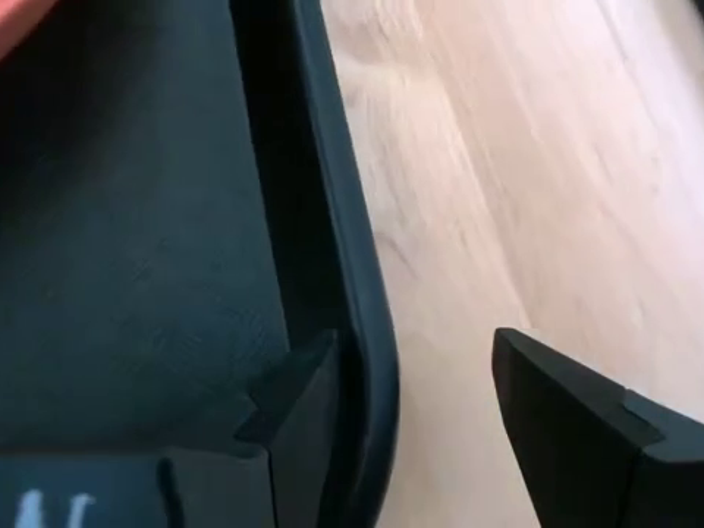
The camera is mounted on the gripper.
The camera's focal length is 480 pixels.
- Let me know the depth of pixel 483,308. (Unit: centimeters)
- 14.4cm
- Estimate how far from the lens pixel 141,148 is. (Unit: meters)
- 0.130m
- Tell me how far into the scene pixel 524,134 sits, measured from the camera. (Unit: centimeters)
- 17.1cm
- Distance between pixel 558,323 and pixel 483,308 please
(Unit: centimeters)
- 2.8cm
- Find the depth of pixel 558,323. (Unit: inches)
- 5.9in
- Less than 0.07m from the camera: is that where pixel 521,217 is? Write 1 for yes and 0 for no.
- 0
